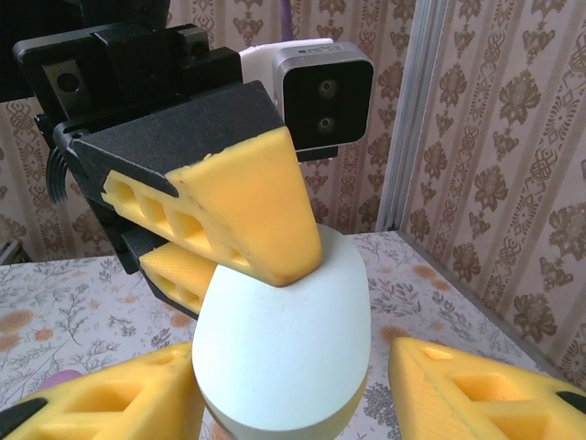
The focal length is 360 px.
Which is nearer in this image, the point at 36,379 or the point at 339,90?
the point at 339,90

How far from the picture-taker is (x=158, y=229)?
101 mm

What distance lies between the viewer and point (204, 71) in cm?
12.2

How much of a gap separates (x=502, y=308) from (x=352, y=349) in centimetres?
57.2

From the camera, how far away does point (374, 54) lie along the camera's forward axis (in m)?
0.65

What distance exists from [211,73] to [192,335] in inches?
15.74

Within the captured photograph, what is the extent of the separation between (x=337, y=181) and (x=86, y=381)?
0.70 m

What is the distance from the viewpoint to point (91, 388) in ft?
0.22

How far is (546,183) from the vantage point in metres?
0.47

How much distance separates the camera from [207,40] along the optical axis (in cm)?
12.8

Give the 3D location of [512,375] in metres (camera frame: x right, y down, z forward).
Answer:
(0.042, 0.030, 0.069)

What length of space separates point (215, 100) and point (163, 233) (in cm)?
4.3

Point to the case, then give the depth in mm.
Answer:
(284, 339), 76 mm

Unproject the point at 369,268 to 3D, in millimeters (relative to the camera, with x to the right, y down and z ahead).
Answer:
(128, 84, 619)

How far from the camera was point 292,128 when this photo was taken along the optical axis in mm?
163

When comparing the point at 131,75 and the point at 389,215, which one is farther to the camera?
the point at 389,215

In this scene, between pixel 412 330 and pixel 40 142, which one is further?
pixel 40 142

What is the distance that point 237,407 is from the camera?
0.07m
